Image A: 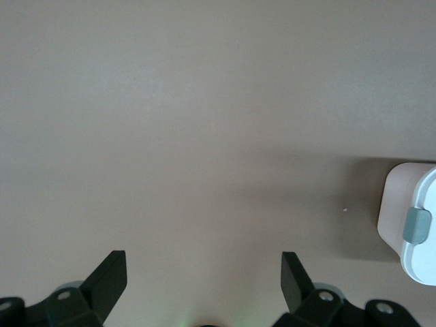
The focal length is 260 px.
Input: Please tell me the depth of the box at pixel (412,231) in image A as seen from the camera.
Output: The estimated depth of the box at pixel (412,231) in image A from the camera is 47 cm.
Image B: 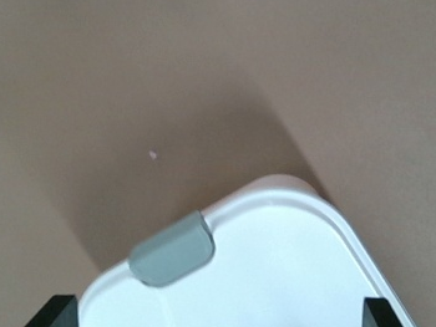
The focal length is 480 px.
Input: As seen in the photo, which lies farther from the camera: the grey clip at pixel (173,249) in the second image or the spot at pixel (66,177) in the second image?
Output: Looking at the grey clip at pixel (173,249) in the second image and the spot at pixel (66,177) in the second image, the one further back is the spot at pixel (66,177) in the second image.
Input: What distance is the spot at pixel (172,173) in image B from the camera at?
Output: The distance from the camera to the spot at pixel (172,173) in image B is 51 cm.
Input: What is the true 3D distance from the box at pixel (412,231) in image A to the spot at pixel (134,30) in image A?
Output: The direct distance between the box at pixel (412,231) in image A and the spot at pixel (134,30) in image A works out to 68 cm.
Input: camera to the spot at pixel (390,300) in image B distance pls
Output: The range from the camera to the spot at pixel (390,300) in image B is 35 cm.
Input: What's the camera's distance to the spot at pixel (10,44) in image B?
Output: The spot at pixel (10,44) in image B sits 50 cm from the camera.
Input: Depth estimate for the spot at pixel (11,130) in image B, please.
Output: The spot at pixel (11,130) in image B has a depth from the camera of 52 cm.
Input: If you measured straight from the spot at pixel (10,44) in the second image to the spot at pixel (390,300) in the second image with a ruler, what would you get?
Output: Straight-line distance, the spot at pixel (10,44) in the second image to the spot at pixel (390,300) in the second image: 43 cm.
